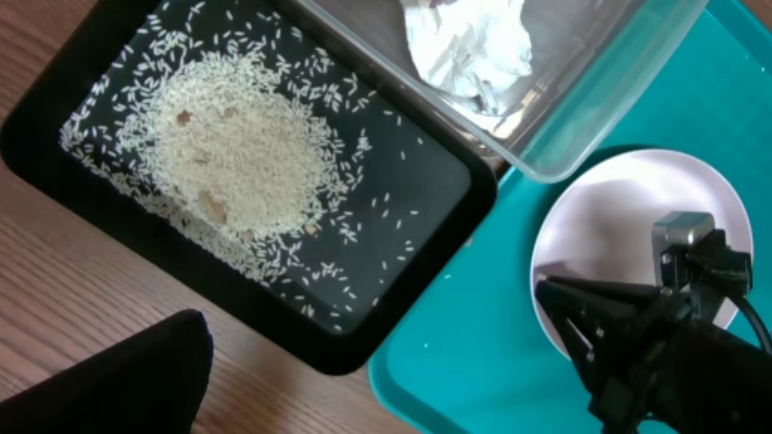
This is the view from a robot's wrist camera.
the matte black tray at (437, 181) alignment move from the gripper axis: 0.5 centimeters left, 9.8 centimeters down.
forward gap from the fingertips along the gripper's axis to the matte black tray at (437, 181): 25.3 centimeters.
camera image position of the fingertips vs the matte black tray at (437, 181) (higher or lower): Lower.
